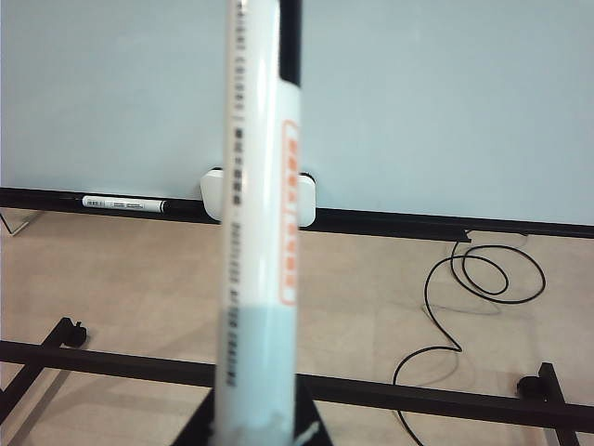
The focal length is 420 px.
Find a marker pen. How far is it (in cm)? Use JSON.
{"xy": [262, 214], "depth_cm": 7.6}
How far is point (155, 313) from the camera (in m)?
1.262
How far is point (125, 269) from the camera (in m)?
1.432
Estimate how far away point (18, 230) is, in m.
1.648
